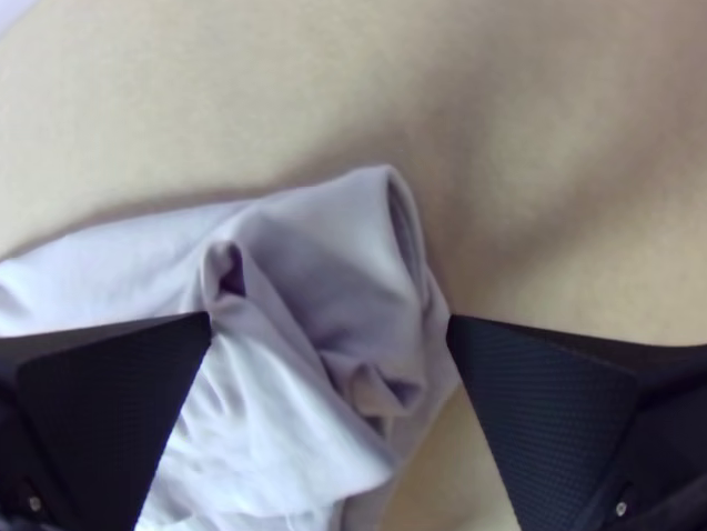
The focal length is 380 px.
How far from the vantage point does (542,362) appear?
0.067 m

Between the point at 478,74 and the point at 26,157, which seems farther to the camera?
the point at 26,157

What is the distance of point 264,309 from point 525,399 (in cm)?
7.5

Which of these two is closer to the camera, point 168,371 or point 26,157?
point 168,371

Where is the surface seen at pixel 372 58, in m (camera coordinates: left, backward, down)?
(-0.008, -0.122, -0.074)

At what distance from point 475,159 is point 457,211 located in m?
0.019

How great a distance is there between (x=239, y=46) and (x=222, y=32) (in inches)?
0.46

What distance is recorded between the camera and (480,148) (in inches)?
4.80

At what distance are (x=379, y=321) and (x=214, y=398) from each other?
0.061 m

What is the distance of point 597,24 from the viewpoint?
0.103 metres

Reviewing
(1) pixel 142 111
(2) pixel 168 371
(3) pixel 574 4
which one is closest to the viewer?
(2) pixel 168 371

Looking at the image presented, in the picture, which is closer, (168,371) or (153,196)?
(168,371)

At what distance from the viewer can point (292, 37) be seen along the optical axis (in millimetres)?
125

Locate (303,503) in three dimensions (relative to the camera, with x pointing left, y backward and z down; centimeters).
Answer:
(1.8, -12.7, 9.4)

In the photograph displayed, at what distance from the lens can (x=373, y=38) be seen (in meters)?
0.120

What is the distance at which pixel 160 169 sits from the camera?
5.66 inches

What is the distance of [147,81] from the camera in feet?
0.452

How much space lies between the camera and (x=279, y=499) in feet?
0.425

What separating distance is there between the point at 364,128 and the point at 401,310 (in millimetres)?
64

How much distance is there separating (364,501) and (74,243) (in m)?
0.170

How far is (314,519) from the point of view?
131 mm

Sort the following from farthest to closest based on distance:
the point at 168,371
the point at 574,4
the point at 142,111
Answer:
the point at 142,111 > the point at 574,4 > the point at 168,371

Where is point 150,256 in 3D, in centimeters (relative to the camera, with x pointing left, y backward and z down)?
(7.8, -13.3, -0.2)
